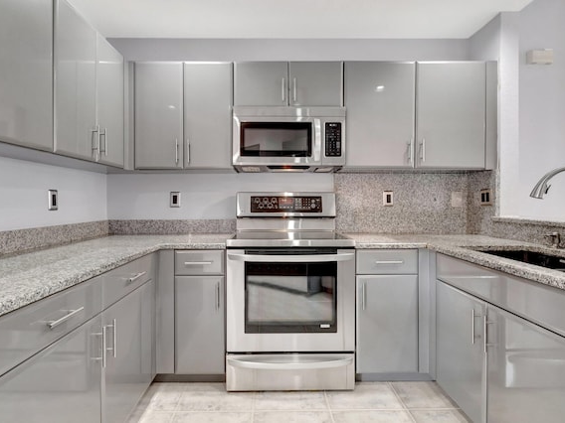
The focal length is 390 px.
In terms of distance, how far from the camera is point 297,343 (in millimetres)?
2297

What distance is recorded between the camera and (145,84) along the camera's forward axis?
2.53 metres

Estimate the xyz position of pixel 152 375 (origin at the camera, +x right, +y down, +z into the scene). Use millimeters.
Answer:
(-753, 955, 2249)

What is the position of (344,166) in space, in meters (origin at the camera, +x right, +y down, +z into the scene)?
(0.41, -0.30, 2.59)

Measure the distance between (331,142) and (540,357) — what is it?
1600mm

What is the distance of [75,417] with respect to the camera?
1320 mm

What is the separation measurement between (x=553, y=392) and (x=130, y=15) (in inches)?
112

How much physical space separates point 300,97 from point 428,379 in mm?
1961

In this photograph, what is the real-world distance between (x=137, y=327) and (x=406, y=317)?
152cm

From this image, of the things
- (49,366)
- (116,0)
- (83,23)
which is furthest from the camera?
(116,0)

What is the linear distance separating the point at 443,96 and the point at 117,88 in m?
2.07

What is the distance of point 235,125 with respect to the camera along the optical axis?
2488 millimetres

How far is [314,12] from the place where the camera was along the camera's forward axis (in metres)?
2.46

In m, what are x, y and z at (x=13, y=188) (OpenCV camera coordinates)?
(-1.30, -0.11, 1.87)

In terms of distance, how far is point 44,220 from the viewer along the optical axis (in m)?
2.11

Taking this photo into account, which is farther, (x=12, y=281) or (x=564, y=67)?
(x=564, y=67)

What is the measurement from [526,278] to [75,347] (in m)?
1.61

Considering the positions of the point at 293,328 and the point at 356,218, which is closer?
the point at 293,328

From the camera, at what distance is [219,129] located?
254 cm

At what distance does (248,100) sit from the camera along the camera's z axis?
2.53 meters

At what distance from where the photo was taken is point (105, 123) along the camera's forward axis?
2164 mm

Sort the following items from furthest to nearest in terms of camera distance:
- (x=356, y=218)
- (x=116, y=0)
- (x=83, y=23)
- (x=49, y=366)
(x=356, y=218), (x=116, y=0), (x=83, y=23), (x=49, y=366)

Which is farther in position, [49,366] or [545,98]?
[545,98]
